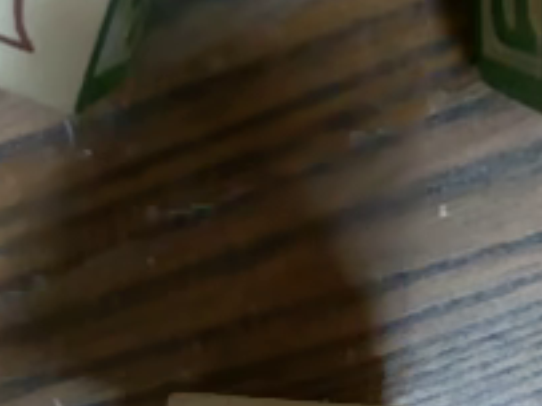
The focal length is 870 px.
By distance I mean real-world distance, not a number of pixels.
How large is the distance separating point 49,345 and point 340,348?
0.122 feet

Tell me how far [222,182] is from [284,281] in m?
0.015

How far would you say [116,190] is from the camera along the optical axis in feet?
0.346

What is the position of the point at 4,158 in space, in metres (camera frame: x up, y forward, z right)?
(0.005, 0.104, -0.032)

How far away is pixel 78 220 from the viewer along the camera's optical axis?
0.348 ft

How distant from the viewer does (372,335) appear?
0.360 feet

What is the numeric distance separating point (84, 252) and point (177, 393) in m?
0.021

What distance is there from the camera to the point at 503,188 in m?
0.105

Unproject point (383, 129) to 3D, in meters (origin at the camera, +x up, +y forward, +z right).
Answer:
(0.009, 0.104, 0.013)

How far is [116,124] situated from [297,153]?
0.86 inches

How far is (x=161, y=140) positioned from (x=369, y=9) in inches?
1.13

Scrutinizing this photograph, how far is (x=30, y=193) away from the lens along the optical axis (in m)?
0.105

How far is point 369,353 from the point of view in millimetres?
110

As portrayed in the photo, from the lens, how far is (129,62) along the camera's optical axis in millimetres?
99

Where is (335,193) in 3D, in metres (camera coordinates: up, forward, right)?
(0.001, 0.105, 0.008)

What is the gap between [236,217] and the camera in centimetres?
10.6

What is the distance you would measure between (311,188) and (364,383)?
0.027 m

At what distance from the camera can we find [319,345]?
0.362 ft
